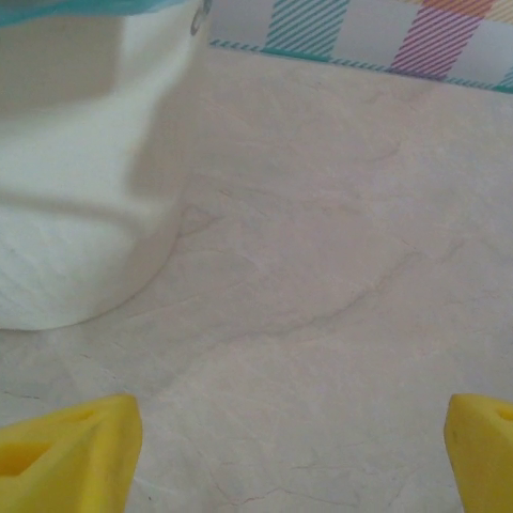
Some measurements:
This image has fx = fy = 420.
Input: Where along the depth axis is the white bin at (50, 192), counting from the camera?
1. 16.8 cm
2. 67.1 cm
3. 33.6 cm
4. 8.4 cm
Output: 1
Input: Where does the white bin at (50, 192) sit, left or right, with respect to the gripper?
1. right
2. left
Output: 2
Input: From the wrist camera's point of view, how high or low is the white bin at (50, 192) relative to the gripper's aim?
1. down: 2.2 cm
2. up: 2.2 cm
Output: 2
